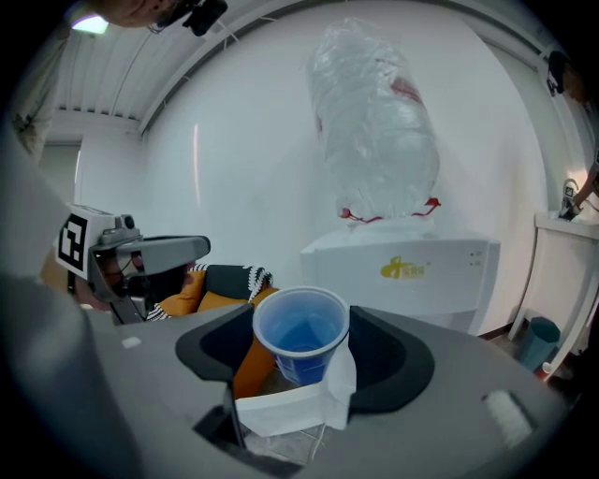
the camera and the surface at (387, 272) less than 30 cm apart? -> Yes.
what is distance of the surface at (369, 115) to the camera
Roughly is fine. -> 17 cm.
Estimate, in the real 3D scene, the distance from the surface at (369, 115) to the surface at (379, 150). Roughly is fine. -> 6 cm.
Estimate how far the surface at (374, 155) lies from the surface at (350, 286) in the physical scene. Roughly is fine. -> 20 cm.
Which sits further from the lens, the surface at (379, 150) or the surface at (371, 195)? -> The surface at (371, 195).
